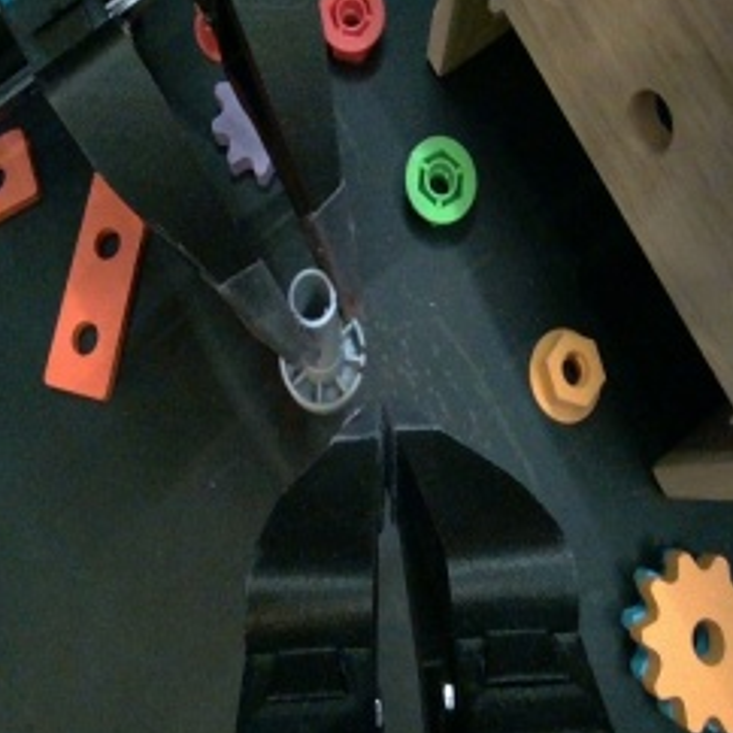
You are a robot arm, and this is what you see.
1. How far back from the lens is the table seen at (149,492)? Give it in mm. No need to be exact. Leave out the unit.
206
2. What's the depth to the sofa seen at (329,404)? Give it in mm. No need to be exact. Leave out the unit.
Can't see any sofa.
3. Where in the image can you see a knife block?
Not in frame.
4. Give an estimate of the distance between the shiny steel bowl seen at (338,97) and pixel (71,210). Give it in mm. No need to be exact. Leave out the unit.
Not visible.
